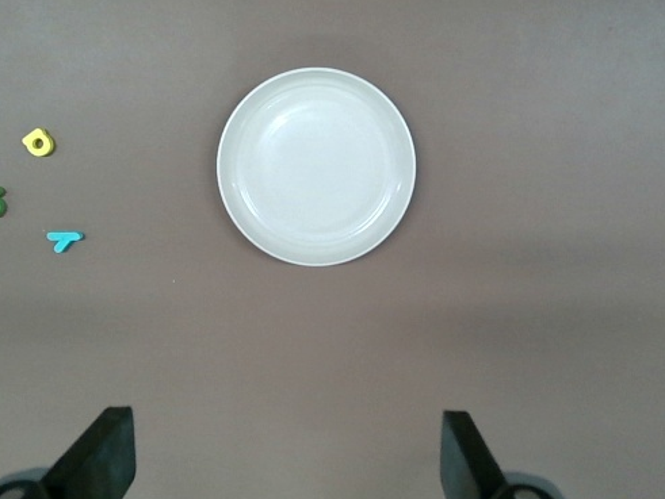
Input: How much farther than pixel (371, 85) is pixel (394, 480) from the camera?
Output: Approx. 12.6cm.
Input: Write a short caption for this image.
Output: An empty plate and small colourful pieces in front of a gripper.
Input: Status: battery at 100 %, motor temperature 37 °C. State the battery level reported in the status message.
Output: 100 %
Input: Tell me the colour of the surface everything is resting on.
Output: Greyish brown
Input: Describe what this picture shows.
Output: An empty white plate sits on a plain tabletop with a few small colourful pieces at the left, and two dark gripper fingers reach in from the bottom.
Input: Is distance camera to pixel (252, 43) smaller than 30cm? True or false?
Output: False.
